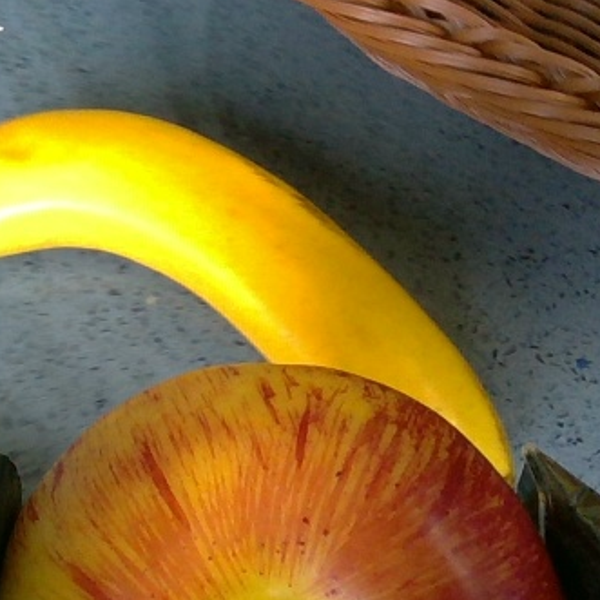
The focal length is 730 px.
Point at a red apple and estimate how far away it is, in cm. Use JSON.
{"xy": [272, 561], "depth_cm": 7.3}
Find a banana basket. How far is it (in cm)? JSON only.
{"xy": [590, 19], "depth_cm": 22.4}
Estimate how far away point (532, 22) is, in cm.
22.7
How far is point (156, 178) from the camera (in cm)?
19.9
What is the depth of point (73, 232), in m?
0.211
